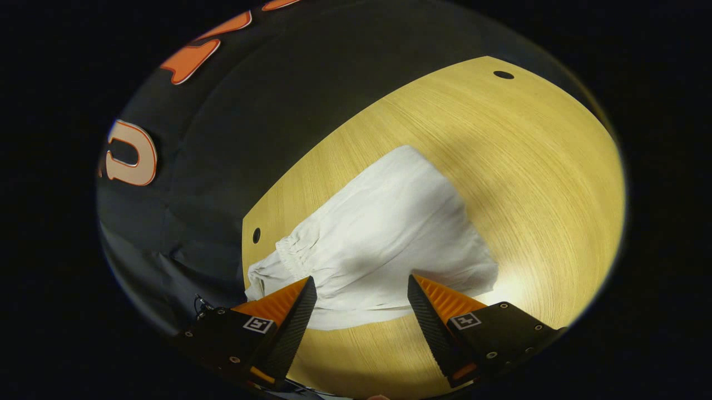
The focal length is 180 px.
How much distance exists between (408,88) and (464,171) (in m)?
0.311

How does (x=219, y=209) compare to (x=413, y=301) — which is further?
(x=219, y=209)

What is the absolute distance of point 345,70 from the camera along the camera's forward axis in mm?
272

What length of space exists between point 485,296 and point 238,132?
0.550 metres

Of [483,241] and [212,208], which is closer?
[483,241]

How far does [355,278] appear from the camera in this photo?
0.724 ft

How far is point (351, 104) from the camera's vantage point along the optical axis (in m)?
0.373

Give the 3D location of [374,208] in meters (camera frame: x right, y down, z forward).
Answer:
(0.023, 0.006, 0.242)

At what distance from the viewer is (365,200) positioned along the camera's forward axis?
0.257m

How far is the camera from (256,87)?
232 millimetres

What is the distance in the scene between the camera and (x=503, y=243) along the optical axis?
15.5 cm

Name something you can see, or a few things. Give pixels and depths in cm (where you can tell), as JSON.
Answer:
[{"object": "wooden table", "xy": [517, 289]}, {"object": "white trousers", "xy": [390, 244], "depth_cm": 21.0}]

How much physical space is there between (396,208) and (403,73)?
389 millimetres

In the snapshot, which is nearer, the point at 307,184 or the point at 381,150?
the point at 381,150

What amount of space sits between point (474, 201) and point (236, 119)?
468 millimetres

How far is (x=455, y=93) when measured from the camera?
0.862 feet

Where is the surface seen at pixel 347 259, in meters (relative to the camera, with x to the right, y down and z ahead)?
(-0.014, 0.088, 0.241)

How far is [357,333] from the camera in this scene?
0.712ft
